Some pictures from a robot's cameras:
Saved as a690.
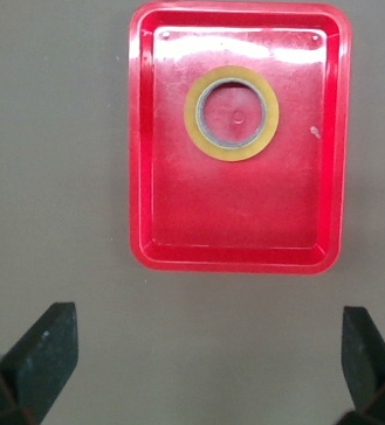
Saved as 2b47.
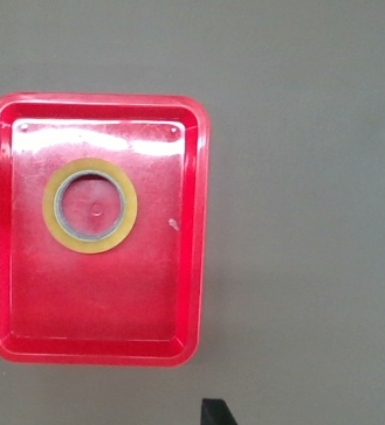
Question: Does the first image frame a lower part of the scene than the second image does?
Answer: yes

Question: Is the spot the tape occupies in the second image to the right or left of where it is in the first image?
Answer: left

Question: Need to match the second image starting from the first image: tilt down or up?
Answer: up

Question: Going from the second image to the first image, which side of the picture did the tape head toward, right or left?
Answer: right

